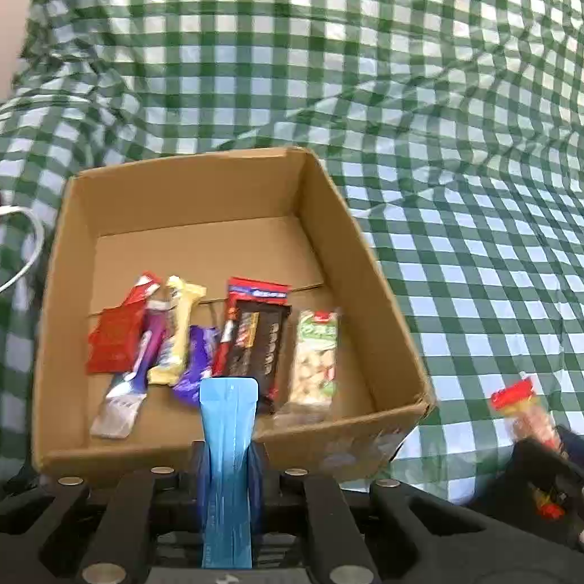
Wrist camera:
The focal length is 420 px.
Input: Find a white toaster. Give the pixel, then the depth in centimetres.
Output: No white toaster in view, so I can't say.
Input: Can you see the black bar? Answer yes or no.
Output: yes
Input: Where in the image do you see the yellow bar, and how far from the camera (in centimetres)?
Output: 176,334, 39 centimetres
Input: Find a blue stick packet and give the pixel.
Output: 228,459
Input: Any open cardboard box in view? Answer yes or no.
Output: yes
